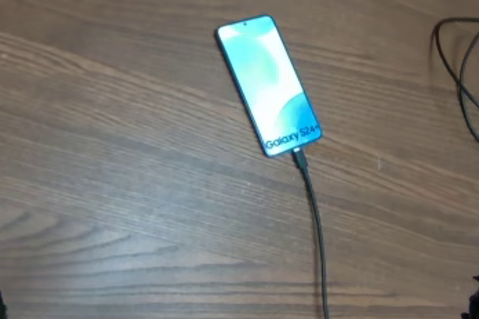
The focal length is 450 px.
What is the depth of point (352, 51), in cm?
55.9
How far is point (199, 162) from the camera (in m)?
0.466
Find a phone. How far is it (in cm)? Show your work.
Position in the image: (249, 37)
Opposite edges: (243, 21), (295, 147)
Span in pixels = √((295 − 243)² + (147 − 21)²) = 136 px
Actual span ≈ 15.3 cm
Distance from the camera = focal length × actual span / span in pixels = 450 × 15.3 / 136 = 50.6 cm
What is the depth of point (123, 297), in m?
0.414
